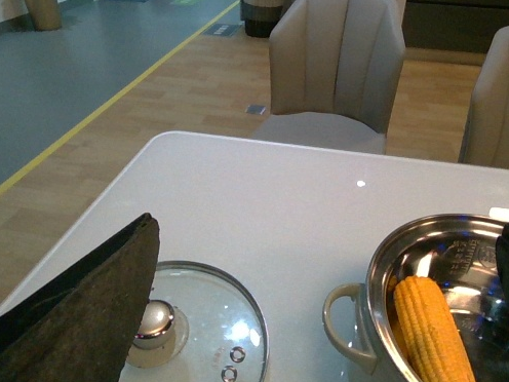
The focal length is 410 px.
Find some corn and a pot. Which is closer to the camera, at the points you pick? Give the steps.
Corn: at (438, 359), depth ≈ 32.4 cm
Pot: at (445, 247), depth ≈ 42.8 cm
Comparison: 32.4 < 42.8
Closer to the camera: corn
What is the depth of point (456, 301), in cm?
43.6
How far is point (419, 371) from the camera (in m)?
0.324
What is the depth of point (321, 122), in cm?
154.4
